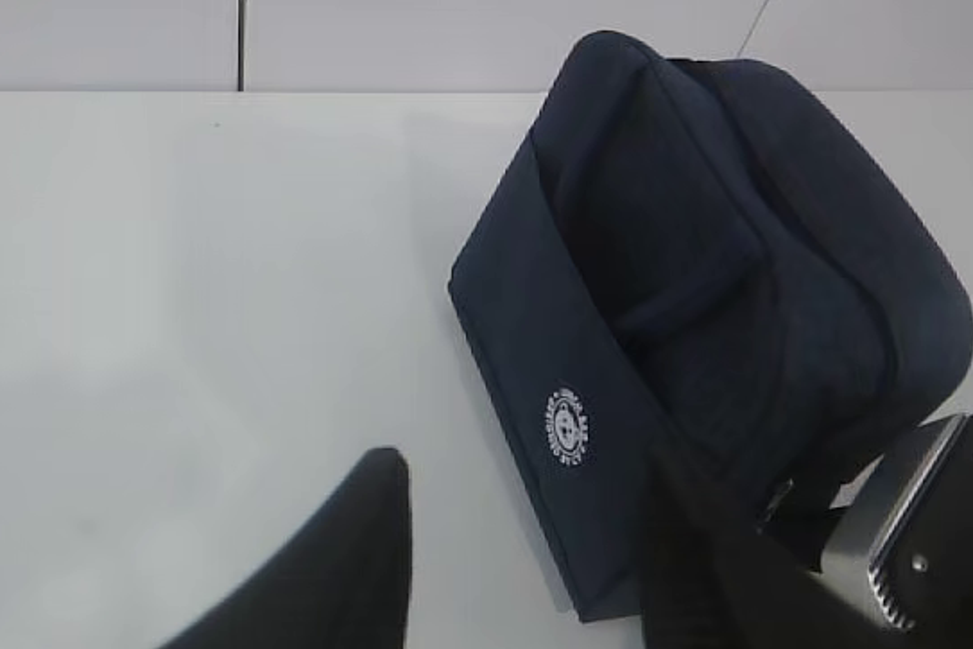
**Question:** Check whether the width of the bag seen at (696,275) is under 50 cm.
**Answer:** Yes.

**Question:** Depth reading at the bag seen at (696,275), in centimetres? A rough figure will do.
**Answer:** 34

